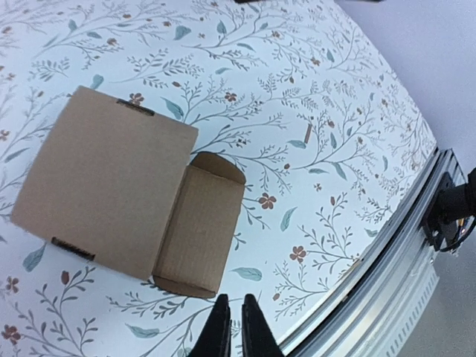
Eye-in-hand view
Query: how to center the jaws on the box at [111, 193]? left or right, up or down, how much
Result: left 0.078 m and up 0.015 m
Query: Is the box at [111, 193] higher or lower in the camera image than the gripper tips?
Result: higher
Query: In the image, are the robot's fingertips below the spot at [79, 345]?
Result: no
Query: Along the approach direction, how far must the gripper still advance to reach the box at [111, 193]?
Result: 0.065 m
